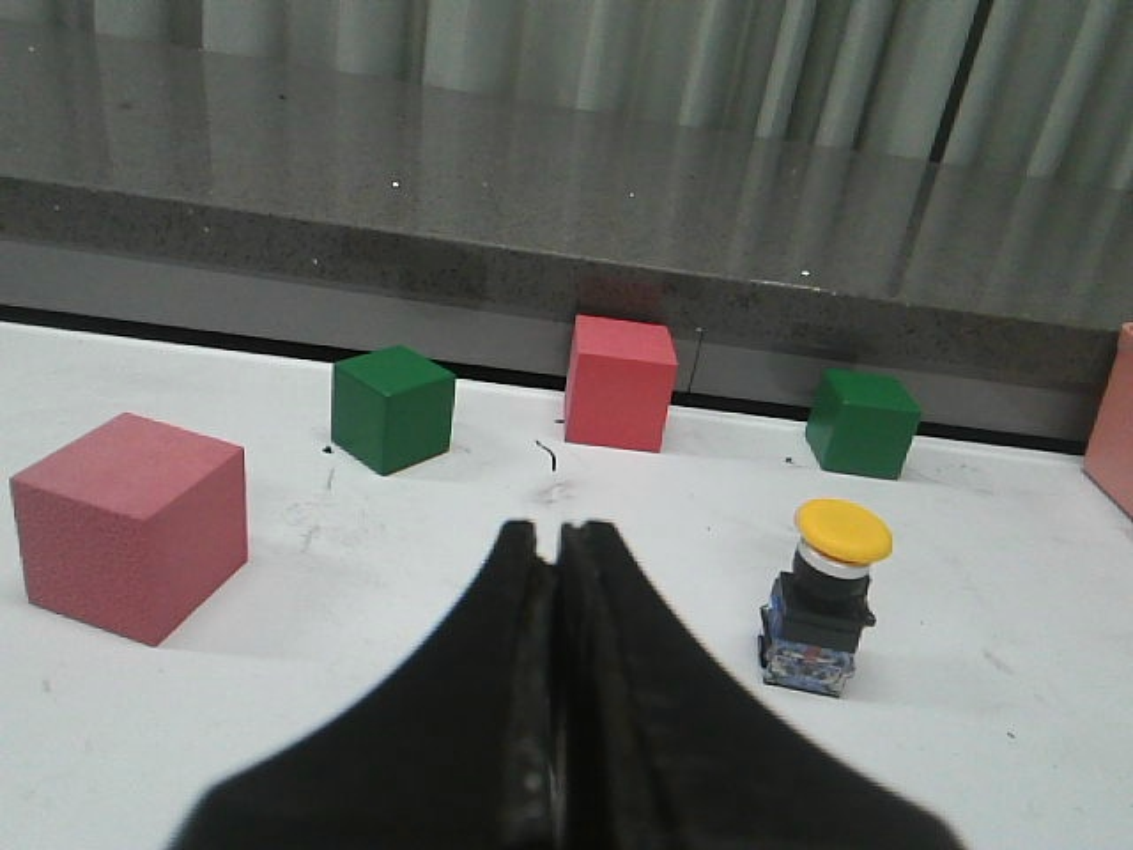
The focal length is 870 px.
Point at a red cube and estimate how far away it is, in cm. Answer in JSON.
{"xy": [131, 517], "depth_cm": 31.2}
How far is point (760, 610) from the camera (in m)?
0.401
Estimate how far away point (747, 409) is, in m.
0.598
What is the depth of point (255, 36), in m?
1.083
